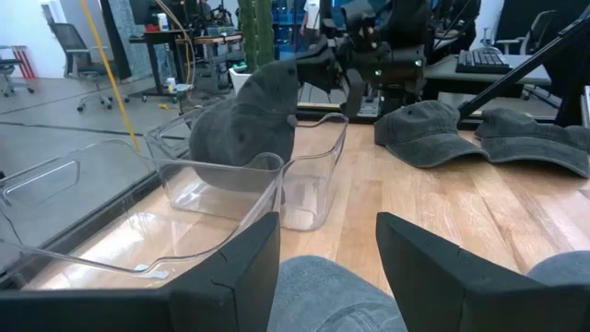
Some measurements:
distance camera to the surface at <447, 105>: 59 centimetres.
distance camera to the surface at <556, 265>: 29 centimetres.
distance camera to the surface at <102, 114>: 380 centimetres.
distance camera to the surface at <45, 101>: 418 centimetres.
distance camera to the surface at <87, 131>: 329 centimetres.
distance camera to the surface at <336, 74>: 41 centimetres.
